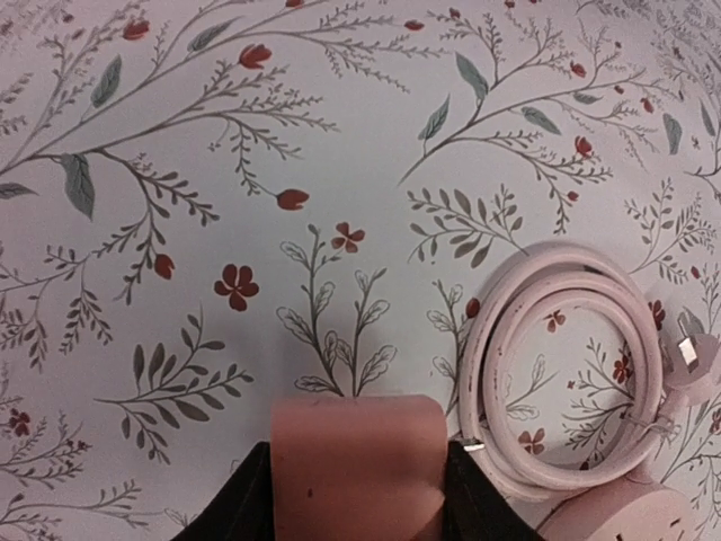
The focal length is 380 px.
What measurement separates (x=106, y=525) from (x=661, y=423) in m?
0.247

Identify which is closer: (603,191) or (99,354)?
(99,354)

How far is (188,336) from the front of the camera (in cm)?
13.4

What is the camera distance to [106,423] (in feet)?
0.407

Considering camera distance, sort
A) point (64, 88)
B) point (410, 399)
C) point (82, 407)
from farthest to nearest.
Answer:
point (64, 88)
point (82, 407)
point (410, 399)

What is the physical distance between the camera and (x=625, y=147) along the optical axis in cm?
16.8

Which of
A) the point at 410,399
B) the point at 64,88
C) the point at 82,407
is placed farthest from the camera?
the point at 64,88

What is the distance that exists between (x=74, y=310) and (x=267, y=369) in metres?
0.087

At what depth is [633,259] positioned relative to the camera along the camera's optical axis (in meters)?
0.157

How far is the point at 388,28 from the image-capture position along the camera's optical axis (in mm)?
164

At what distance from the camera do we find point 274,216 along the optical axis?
14.4 cm

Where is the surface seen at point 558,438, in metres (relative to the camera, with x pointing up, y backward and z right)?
(-0.075, -0.140, 0.087)

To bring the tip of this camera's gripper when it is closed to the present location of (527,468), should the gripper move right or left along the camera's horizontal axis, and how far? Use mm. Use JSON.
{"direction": "right", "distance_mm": 66}

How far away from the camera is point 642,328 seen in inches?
5.45

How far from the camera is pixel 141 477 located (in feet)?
0.401

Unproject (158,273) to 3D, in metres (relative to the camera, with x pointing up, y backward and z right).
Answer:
(-0.003, -0.136, -0.077)

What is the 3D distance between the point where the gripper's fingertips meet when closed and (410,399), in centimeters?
2.3

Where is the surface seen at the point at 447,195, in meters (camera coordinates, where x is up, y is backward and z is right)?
(0.028, -0.152, 0.037)

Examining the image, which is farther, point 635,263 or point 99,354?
point 635,263

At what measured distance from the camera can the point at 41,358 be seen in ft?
0.409

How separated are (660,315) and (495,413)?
0.112 m

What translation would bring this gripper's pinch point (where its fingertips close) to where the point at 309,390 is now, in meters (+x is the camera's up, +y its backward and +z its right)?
(0.007, -0.042, -0.018)

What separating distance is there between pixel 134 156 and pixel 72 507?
160 mm

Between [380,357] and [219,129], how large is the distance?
0.372 ft

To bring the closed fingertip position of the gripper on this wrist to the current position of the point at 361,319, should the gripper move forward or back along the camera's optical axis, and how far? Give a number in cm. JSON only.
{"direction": "forward", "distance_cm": 4.8}

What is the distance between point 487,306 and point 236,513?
113 mm
